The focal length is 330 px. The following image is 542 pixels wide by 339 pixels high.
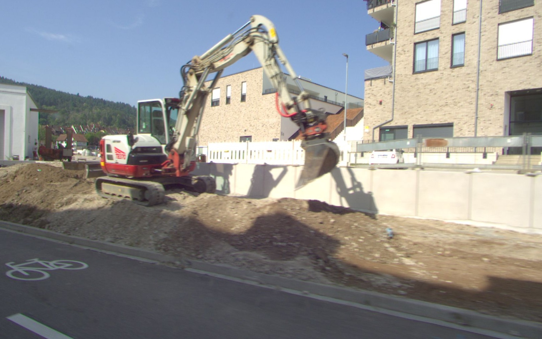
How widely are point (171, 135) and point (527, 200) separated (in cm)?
806

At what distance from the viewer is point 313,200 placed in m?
6.97

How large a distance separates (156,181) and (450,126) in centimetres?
2373

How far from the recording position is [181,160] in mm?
8127

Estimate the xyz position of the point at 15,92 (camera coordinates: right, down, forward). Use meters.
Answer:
(-20.80, -6.00, 25.93)

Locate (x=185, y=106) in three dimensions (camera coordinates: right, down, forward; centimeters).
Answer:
(-205, -145, 775)

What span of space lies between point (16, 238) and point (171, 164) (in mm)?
3622

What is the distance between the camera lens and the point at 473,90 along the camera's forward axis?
24.0 metres

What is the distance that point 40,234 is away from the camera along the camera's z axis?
736cm

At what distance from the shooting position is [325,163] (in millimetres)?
6160

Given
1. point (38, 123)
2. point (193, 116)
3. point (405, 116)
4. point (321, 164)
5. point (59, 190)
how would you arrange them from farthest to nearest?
point (38, 123)
point (405, 116)
point (59, 190)
point (193, 116)
point (321, 164)

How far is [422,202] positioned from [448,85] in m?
21.5

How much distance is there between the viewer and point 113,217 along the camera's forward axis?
7.16 m

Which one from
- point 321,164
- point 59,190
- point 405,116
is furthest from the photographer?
point 405,116

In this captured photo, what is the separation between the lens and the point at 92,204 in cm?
802

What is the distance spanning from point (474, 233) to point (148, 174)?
23.8 feet

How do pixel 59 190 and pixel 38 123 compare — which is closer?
pixel 59 190

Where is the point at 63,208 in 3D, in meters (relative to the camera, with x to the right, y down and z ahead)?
(-5.43, 0.99, 8.43)

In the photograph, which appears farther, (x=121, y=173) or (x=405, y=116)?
(x=405, y=116)

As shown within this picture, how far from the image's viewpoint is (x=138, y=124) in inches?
356

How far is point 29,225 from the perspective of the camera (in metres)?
7.79

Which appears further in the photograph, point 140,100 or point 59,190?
point 59,190

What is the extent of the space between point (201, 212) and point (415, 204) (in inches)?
186
